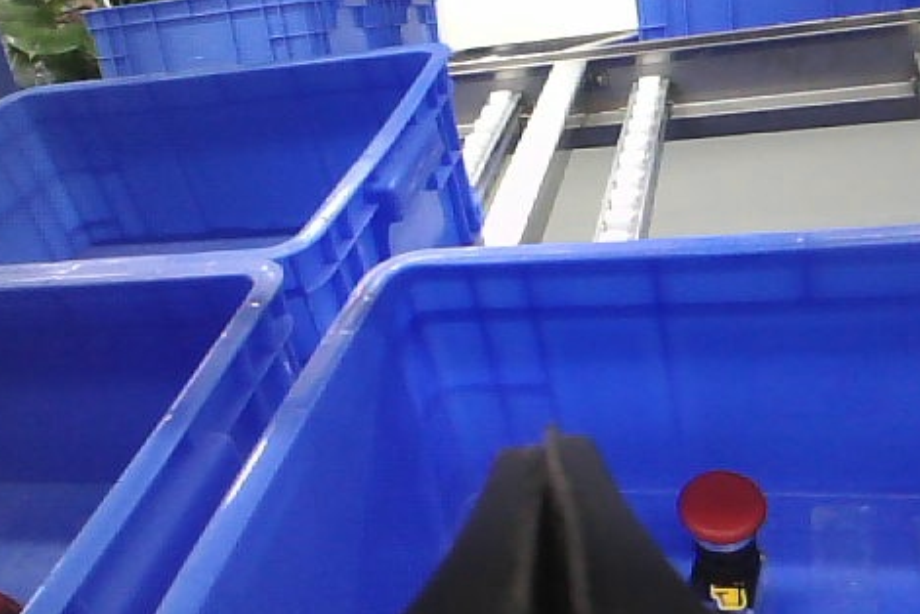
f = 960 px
Does the blue box @ (x=688, y=276) appear on the left or right relative to the tool tip? It may not be in the frame, in which case answer skip.

Right.

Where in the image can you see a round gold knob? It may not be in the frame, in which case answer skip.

skip

